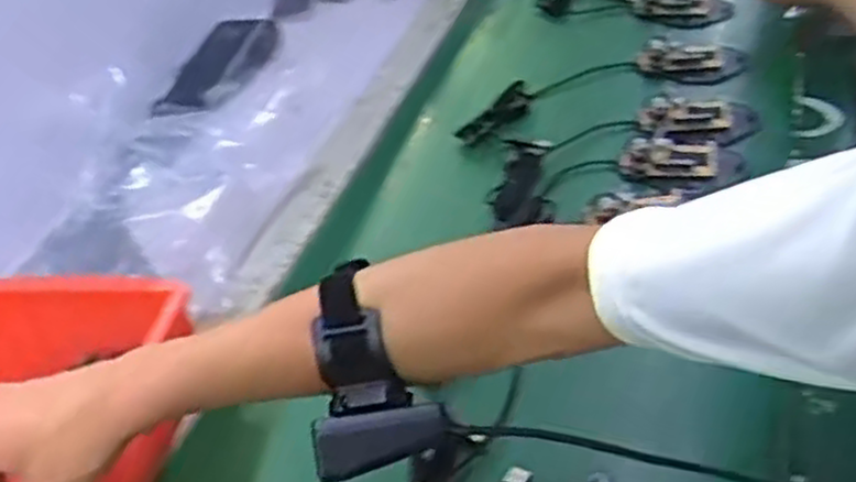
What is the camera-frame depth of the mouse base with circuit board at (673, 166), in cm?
76.1
